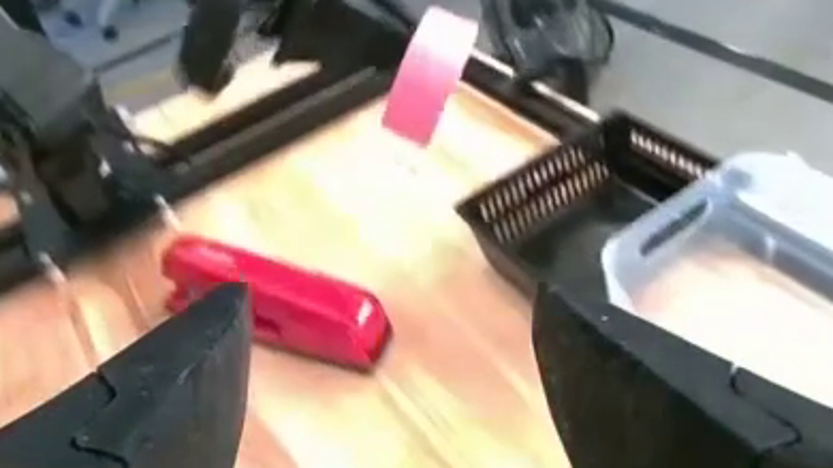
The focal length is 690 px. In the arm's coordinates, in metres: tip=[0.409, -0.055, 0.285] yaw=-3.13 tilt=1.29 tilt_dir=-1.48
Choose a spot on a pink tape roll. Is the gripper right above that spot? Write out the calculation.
Pink tape roll: at (441, 48)
Going straight down, the gripper lands: below the image
Offset right in the image ≈ 0.018 m
Offset up in the image ≈ 0.199 m
Image right, in the arm's axes = (cos(yaw), sin(yaw)) = (cos(-3.13), sin(-3.13)) = (-1.000, -0.012)
Image up, in the arm's axes = (-sin(yaw), cos(yaw)) = (0.012, -1.000)
Move = offset right · image right + offset up · image up = 0.018 · (-1.000, -0.012) + 0.199 · (0.012, -1.000) = (-0.016, -0.199) m
New position = tip + move = (0.409, -0.055) + (-0.016, -0.199) = (0.393, -0.254) m
Length of the move = √((-0.016)² + (-0.199)²) = 0.200 m
Lined up (within 0.02 m)? 0.200 ≥ 0.02, so no
